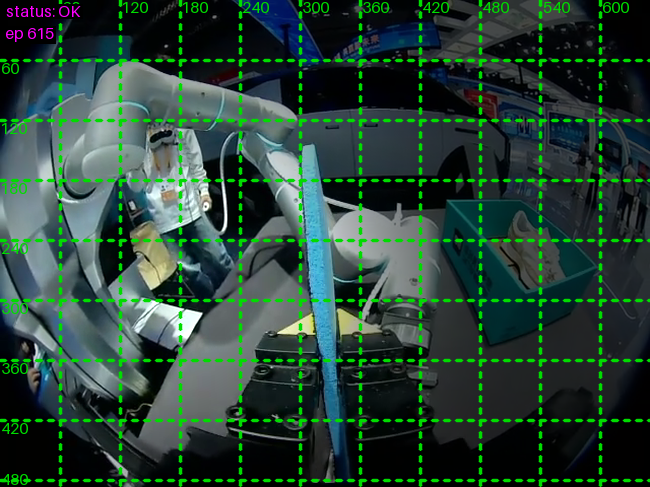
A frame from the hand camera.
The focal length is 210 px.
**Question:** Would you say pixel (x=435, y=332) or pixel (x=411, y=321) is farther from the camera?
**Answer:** Looks like pixel (x=435, y=332).

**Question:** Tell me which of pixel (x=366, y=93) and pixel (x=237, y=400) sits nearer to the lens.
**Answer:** Going with pixel (x=237, y=400).

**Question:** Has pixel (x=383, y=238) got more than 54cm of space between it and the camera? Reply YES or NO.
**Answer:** NO

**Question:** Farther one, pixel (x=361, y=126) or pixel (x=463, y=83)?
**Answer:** Pixel (x=463, y=83) is the more distant one.

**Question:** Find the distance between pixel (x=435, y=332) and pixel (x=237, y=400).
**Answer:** roughly 37.5cm

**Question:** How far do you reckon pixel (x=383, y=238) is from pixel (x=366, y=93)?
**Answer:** approx 236.2cm

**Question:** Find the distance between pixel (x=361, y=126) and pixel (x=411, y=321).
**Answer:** My estimate is 233.1cm.

